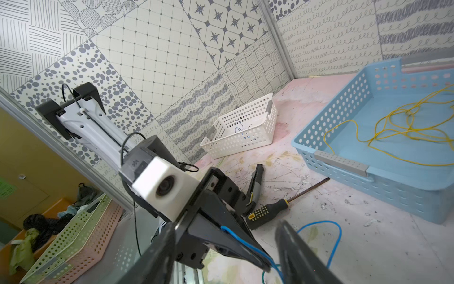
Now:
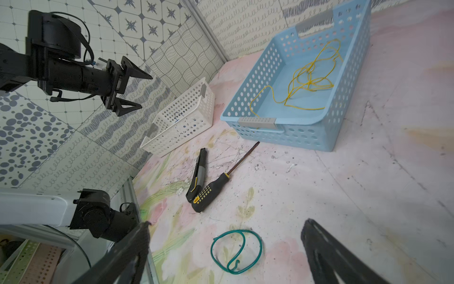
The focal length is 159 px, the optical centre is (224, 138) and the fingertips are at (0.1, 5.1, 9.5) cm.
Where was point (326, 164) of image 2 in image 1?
[428, 237]
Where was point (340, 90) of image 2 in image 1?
out of view
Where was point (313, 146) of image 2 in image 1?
[411, 210]
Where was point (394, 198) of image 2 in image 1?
out of view
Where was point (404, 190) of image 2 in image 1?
out of view
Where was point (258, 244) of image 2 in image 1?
out of view
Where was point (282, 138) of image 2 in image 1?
[365, 185]
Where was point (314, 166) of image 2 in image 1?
[408, 234]
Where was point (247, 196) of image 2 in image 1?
[309, 234]
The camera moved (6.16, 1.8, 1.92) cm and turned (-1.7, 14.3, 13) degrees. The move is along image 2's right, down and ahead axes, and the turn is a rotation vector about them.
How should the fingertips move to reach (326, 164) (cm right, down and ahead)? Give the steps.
In image 1: (428, 237)
Lens distortion: small
Without the rotation = (428, 237) rotated by (1.7, -14.3, -13) degrees = (357, 176)
Shift in x = 357 − 326 = 31 px
Pixels from centre = 357 − 224 = 133 px
Depth = (focal length × move right − pixels from centre × move ahead) / shift = (159 × 6.16 − 133 × 1.92) / 31 = (979.44 − 255.36) / 31 = 724.08 / 31 = 23.4 cm
Right of the camera ≈ 15.0 cm
Down from the camera ≈ 3.5 cm
Offset = (right, down, depth) − fingertips = (15.0, 3.5, 23.4) − (0.1, 5.1, 9.5) = (14.9, -1.6, 13.9) cm
Is that point where the fingertips would close? no
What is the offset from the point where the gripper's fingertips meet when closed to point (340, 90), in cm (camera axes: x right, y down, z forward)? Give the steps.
In image 1: out of view, so can't triangulate
Estimated depth ≈ 22.3 cm
Right of the camera ≈ 16.3 cm
Down from the camera ≈ -6.3 cm
Offset = (right, down, depth) − fingertips = (16.3, -6.3, 22.3) − (0.1, 5.1, 9.5) = (16.2, -11.4, 12.8) cm
Is that point where the fingertips would close? no
